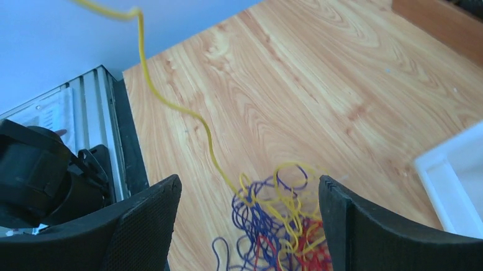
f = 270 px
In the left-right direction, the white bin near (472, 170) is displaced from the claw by 9 inches to the right.
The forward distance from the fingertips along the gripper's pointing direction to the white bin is 3 inches.
